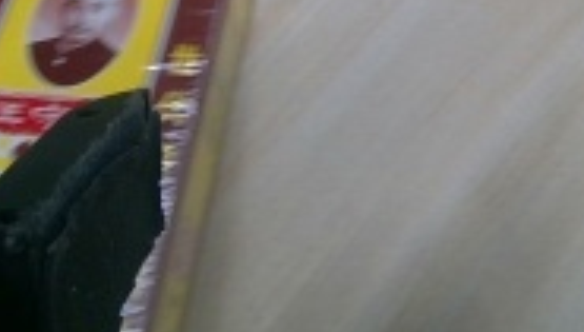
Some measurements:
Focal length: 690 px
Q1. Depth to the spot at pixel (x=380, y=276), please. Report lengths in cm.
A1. 14.4 cm.

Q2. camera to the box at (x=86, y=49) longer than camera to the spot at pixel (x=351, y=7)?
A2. No

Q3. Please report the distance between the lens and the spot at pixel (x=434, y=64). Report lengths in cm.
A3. 16.1 cm or so.

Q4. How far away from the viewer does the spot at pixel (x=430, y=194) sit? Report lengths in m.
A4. 0.149 m, roughly.

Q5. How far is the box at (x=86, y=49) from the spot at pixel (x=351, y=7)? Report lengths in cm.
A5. Straight line: 6.5 cm.

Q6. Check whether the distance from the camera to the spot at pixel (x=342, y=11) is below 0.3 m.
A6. Yes

